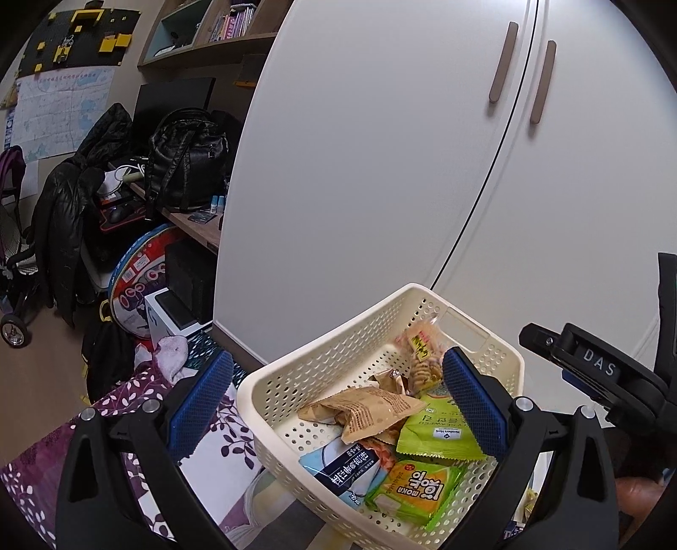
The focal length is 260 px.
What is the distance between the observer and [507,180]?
276 mm

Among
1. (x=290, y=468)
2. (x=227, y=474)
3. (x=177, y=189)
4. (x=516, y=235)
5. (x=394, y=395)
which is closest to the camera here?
(x=290, y=468)

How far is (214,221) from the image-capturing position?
69.0 cm

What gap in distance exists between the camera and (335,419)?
0.23 m

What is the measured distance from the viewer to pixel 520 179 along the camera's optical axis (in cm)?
26.7

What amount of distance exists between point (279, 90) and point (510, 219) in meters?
0.44

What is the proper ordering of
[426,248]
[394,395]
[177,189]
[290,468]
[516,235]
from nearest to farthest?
[290,468] → [394,395] → [516,235] → [426,248] → [177,189]

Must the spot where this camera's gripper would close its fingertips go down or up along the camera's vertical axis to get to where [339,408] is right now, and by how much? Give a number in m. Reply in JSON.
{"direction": "down", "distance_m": 0.076}

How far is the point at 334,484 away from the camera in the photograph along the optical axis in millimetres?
157

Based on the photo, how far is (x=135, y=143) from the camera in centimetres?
97.4

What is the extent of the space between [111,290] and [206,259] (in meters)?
0.38

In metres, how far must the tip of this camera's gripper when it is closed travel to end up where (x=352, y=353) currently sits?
0.14

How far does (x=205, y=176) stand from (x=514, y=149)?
0.78 metres

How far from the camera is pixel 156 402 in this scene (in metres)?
0.06

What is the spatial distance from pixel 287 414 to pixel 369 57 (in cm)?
48.5

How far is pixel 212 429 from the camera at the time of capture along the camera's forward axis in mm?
497

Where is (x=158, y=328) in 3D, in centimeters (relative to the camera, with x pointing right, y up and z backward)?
(-58.5, -16.6, -70.3)

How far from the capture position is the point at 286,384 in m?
0.19

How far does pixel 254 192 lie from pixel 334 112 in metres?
0.22

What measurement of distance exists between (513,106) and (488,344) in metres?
0.33

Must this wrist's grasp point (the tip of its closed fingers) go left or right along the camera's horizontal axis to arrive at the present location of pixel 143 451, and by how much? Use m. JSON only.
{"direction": "left", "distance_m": 0.050}

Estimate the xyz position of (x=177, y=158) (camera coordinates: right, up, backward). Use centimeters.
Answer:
(-46.3, 34.9, -59.9)

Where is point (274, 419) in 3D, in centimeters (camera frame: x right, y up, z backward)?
(-5.5, -12.6, -20.5)

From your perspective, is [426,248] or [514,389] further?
[426,248]

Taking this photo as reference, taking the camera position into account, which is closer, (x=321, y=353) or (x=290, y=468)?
(x=290, y=468)

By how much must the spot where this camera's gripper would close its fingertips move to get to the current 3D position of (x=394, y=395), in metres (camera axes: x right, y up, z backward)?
(0.052, -0.070, -0.082)

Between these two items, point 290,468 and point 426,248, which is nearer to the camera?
point 290,468
